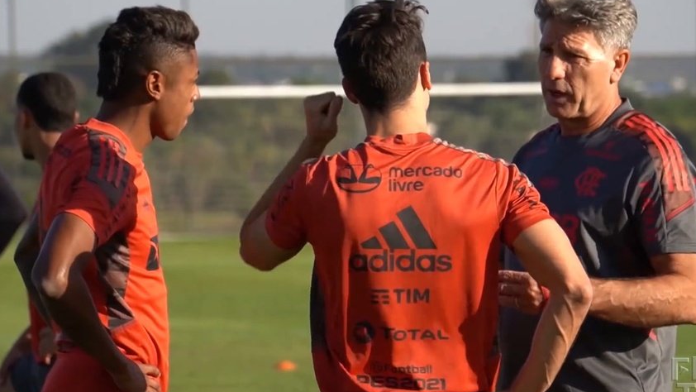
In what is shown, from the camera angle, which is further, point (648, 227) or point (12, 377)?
point (12, 377)

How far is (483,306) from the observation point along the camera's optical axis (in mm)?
6406

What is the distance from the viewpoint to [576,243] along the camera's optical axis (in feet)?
25.6

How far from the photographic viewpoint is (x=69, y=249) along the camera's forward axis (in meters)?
7.12

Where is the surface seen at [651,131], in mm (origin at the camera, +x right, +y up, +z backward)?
(920, 194, -7867)

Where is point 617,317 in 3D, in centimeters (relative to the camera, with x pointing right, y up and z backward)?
(77, -35, -739)

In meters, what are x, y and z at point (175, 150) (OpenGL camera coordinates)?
(-3.20, 0.84, -48.28)

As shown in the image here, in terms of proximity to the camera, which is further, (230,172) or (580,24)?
(230,172)

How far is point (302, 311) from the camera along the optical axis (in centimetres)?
2823

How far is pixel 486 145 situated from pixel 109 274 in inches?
1654

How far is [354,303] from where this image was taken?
6.39 meters

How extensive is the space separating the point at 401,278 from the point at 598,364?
1694 millimetres

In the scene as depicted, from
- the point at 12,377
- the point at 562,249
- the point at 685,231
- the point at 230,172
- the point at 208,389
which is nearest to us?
the point at 562,249

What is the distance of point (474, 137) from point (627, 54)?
135 feet

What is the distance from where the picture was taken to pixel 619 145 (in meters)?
7.88

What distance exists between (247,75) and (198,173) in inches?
232

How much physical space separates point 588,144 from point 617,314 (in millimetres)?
868

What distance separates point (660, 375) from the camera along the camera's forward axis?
8008 millimetres

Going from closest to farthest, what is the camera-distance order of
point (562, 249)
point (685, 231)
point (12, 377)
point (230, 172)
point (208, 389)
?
point (562, 249), point (685, 231), point (12, 377), point (208, 389), point (230, 172)

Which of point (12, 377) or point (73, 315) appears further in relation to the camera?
point (12, 377)

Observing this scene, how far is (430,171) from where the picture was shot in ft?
20.8

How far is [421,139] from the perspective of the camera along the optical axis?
6.51 m

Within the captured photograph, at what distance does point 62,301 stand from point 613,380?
5.74 feet
